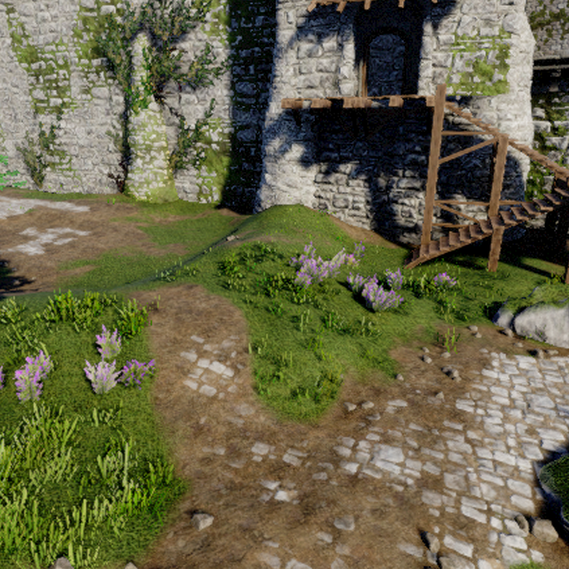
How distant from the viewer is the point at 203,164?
992 inches

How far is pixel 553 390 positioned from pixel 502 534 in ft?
14.7

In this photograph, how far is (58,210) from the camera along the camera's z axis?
2315 centimetres

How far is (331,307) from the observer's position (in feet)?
40.9

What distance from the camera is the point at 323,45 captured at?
59.2ft

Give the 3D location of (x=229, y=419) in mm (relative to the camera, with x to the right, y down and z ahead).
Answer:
(-1034, 2461, 8174)

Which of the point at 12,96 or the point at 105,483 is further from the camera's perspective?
the point at 12,96

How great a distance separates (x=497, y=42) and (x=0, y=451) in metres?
19.5

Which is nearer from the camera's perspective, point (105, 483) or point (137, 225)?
point (105, 483)

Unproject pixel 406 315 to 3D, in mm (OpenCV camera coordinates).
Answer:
(3510, 837, 12576)

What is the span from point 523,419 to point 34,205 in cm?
2535

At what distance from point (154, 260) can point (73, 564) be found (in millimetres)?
13675

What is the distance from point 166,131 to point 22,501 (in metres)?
23.5

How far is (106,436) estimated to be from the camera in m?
7.55

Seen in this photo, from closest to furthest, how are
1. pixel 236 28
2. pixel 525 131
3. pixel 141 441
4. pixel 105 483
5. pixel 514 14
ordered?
pixel 105 483
pixel 141 441
pixel 514 14
pixel 525 131
pixel 236 28

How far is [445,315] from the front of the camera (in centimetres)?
1244

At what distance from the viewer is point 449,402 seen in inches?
363

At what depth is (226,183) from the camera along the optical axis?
25.1 metres

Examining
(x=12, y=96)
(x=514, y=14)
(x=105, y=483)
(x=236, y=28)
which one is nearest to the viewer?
(x=105, y=483)

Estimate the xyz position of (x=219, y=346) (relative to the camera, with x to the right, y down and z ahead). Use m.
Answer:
(-1.47, 1.36, 9.84)

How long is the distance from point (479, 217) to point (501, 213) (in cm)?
178

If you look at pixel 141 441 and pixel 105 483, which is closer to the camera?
pixel 105 483

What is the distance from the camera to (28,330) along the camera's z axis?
9.71m
